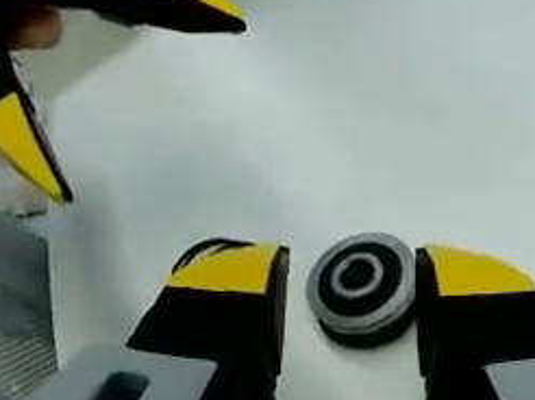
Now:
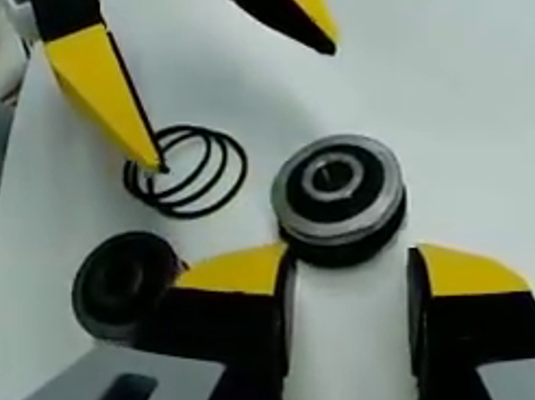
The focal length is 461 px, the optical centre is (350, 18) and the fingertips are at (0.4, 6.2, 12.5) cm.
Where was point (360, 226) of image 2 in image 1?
[384, 315]
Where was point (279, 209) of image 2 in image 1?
[313, 304]
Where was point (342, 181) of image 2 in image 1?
[366, 278]
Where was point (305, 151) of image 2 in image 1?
[330, 252]
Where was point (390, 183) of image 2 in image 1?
[407, 271]
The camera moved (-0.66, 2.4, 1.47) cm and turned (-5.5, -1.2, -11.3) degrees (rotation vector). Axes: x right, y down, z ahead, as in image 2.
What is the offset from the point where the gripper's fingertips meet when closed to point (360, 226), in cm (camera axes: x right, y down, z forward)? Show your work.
Same point in image 1: (384, 315)
Lens distortion: too large to triangulate
Estimated depth ≈ 12.3 cm
Right of the camera ≈ 0.3 cm
Down from the camera ≈ 6.0 cm
From the fingertips = (right, down, depth) − fingertips = (0.3, 6.0, 12.3) − (0.4, 6.2, 12.5) = (-0.1, -0.2, -0.2) cm
Between the fingers? yes
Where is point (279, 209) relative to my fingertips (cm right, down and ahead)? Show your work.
Same point in image 1: (313, 304)
Lens distortion: too large to triangulate
Estimated depth ≈ 13.3 cm
Right of the camera ≈ -2.2 cm
Down from the camera ≈ 5.9 cm
From the fingertips = (right, down, depth) − fingertips = (-2.2, 5.9, 13.3) − (0.4, 6.2, 12.5) = (-2.6, -0.3, 0.8) cm
Between the fingers? maybe
